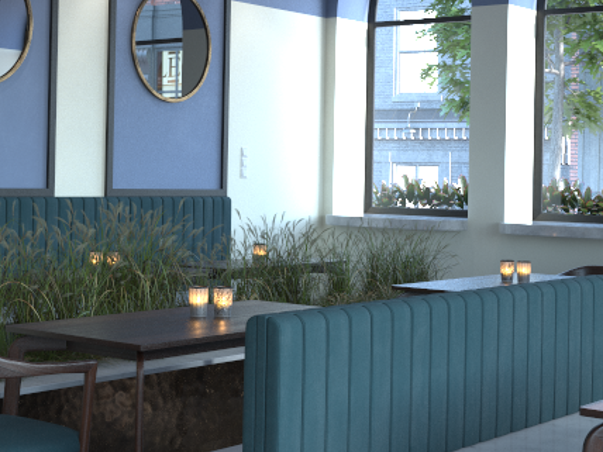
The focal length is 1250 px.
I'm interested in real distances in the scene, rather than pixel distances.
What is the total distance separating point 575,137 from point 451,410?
620 cm

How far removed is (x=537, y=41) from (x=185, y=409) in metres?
5.46

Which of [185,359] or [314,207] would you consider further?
[314,207]

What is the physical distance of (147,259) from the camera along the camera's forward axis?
610 cm

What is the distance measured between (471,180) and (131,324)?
18.4ft

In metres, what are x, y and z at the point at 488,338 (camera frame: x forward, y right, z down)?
(4.22, 0.62, 0.37)

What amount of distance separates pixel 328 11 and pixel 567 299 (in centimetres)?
635

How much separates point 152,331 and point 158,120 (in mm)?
4731

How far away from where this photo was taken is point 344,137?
10.8 m

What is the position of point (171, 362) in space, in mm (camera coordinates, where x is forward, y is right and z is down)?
(5628, -586, 612)

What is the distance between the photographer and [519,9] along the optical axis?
32.1ft

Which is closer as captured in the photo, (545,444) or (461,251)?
(545,444)

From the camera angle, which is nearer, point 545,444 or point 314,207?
point 545,444

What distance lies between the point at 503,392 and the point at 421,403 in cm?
53

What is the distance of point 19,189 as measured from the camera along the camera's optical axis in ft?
26.2

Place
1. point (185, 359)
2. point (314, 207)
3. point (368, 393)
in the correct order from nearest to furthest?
point (368, 393), point (185, 359), point (314, 207)

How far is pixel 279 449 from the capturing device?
3327 millimetres

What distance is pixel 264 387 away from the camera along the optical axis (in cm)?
334

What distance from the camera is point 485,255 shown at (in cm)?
981

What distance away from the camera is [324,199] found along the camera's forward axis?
10715mm

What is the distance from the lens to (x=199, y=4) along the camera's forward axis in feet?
30.6

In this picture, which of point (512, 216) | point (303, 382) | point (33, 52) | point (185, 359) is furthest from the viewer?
point (512, 216)

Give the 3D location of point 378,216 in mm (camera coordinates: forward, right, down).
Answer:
(10394, 633, -85)
